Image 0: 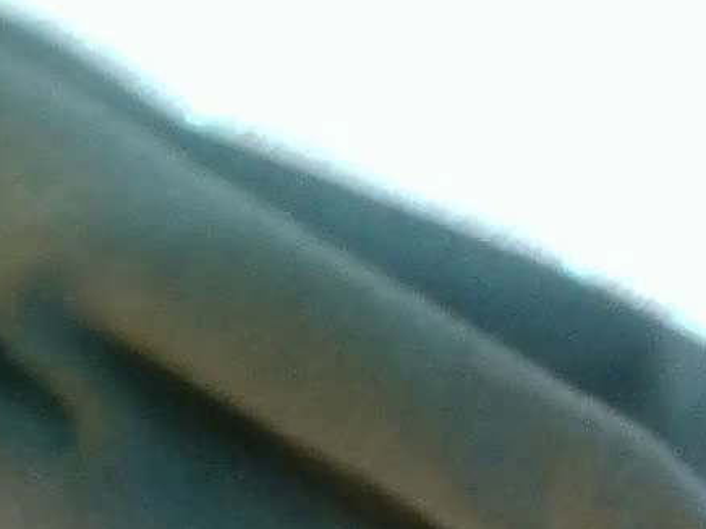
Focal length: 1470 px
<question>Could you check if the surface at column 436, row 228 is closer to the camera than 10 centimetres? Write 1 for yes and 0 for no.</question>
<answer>0</answer>
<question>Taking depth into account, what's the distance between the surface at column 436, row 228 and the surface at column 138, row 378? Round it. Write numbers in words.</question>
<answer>four centimetres</answer>
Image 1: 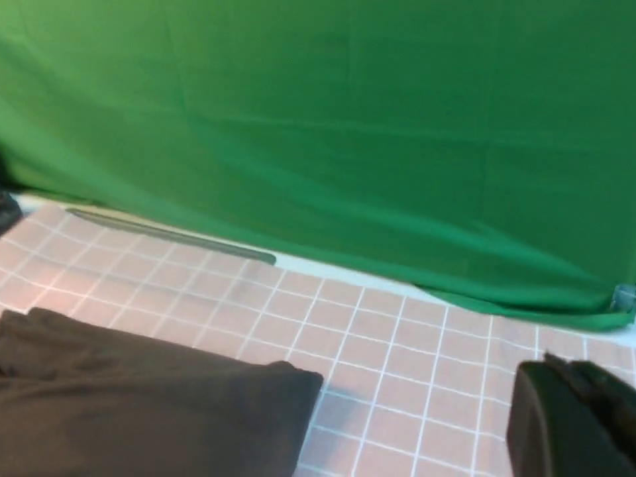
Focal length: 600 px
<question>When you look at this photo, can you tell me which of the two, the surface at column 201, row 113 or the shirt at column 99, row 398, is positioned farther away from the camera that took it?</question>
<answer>the surface at column 201, row 113</answer>
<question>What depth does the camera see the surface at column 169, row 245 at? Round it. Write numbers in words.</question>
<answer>seventy-five centimetres</answer>
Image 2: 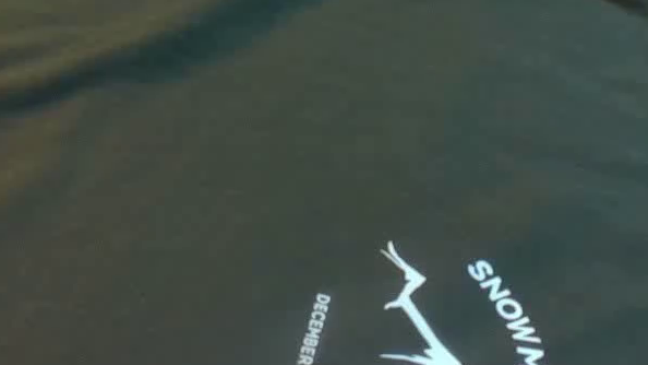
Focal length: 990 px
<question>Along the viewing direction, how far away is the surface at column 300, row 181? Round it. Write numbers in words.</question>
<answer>thirty-five centimetres</answer>
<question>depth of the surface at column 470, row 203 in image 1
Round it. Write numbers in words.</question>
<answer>sixty-three centimetres</answer>
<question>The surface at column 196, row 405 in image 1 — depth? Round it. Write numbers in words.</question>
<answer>fifty-three centimetres</answer>
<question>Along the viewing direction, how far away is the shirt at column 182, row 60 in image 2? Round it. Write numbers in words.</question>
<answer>thirty-nine centimetres</answer>
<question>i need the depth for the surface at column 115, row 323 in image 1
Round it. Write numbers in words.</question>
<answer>sixty-five centimetres</answer>
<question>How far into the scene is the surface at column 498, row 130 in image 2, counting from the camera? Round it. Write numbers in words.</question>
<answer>forty centimetres</answer>
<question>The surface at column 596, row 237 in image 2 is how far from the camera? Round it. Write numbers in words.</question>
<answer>thirty-six centimetres</answer>
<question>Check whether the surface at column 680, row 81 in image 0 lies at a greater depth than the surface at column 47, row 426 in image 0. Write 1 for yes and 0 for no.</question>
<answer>1</answer>
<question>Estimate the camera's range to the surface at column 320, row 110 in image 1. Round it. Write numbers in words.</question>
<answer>sixty-two centimetres</answer>
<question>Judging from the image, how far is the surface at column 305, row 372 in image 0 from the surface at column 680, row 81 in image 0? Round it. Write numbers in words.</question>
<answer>seven centimetres</answer>
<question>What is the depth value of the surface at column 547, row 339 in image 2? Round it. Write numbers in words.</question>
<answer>thirty-two centimetres</answer>
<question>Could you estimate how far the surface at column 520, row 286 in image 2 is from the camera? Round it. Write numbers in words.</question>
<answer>thirty-three centimetres</answer>
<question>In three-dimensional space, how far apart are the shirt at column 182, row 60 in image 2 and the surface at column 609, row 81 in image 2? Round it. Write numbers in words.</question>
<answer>nineteen centimetres</answer>
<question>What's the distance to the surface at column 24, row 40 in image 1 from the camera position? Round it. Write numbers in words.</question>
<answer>seventy centimetres</answer>
